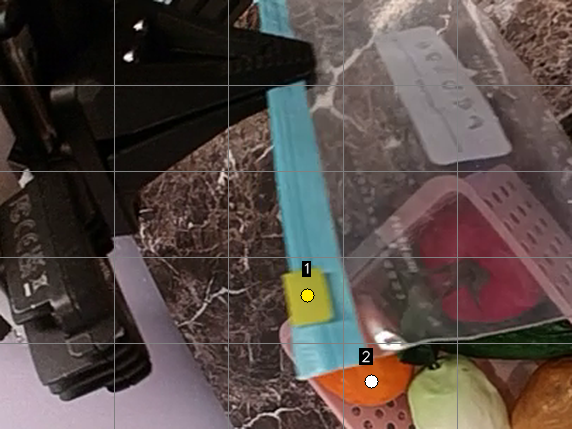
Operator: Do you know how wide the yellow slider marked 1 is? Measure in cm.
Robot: Around 1.1cm
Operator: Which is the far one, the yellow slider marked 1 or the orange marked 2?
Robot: The orange
